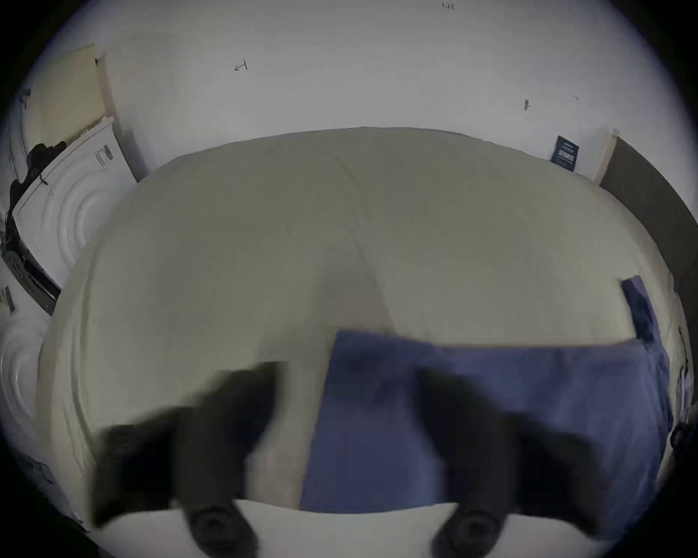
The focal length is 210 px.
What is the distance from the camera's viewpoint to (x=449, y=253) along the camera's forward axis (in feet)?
0.639

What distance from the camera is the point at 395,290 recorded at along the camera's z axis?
171mm

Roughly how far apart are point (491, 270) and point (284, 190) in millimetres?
286

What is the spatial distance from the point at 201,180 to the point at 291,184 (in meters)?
0.256

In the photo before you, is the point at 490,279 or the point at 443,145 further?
the point at 443,145

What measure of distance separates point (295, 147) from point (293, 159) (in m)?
0.096

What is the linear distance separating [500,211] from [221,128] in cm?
87.6

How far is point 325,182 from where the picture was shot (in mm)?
292

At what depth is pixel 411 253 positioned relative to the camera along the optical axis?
7.72 inches

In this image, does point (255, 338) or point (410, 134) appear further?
point (410, 134)

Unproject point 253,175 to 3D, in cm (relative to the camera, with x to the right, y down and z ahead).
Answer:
(-17.5, -19.0, 33.6)

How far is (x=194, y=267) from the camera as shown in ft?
0.654

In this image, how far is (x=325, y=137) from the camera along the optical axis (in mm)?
483

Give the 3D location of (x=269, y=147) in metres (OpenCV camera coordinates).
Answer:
(-0.205, -0.341, 0.458)

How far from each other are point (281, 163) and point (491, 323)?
16.41 inches

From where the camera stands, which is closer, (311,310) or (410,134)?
(311,310)

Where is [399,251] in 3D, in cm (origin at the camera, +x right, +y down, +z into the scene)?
(4.8, -2.6, 19.7)

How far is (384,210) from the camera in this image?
24.1cm

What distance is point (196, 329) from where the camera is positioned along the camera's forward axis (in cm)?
15.5

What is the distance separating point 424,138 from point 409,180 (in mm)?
313

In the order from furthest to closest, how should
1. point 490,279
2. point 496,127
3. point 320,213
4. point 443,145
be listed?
point 496,127, point 443,145, point 320,213, point 490,279

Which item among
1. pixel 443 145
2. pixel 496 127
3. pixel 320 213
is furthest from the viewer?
pixel 496 127

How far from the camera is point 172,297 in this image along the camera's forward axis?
0.578 feet
